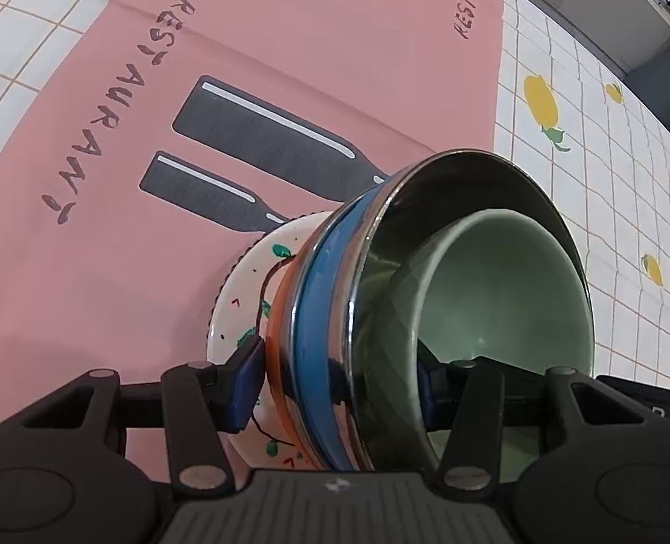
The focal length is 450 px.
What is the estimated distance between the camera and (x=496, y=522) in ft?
0.17

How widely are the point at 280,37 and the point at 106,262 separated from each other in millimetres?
186

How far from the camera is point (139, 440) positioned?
7.49 inches

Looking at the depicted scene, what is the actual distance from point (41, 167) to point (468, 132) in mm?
291

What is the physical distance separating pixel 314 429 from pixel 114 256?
0.14 m

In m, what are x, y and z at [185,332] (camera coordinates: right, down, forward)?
(-0.074, 0.031, 0.213)

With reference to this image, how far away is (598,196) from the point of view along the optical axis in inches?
15.01

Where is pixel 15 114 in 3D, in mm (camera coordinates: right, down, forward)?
(-180, -85, 194)

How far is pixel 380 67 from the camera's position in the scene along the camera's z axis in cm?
30.1

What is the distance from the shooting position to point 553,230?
0.553ft

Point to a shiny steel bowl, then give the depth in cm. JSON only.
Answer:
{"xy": [480, 173], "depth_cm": 15.6}

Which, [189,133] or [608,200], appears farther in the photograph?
[608,200]

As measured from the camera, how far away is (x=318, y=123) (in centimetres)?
26.9

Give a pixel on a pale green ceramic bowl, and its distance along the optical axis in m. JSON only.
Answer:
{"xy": [509, 282], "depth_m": 0.165}

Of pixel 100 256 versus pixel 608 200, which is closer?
pixel 100 256

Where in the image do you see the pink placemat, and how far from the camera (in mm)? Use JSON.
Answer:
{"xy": [274, 36], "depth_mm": 271}

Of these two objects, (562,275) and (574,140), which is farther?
(574,140)

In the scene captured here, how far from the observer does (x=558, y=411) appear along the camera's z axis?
0.08 metres

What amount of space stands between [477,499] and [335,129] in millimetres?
249

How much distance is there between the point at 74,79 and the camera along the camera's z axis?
21.1 cm
